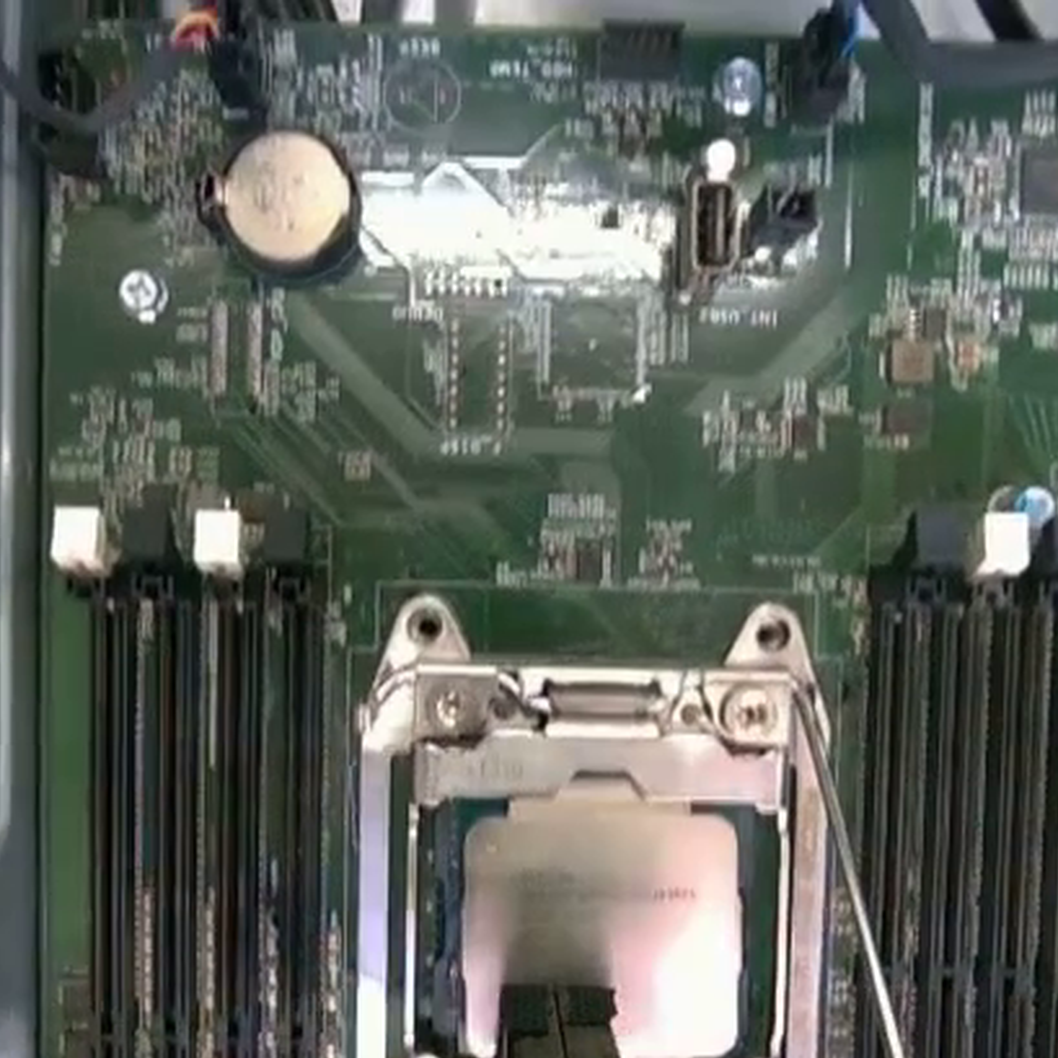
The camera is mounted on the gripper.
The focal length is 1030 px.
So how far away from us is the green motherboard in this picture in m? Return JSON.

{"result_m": 0.165}

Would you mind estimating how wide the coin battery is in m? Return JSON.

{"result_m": 0.025}

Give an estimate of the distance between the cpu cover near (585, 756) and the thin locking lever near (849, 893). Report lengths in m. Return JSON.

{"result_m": 0.050}

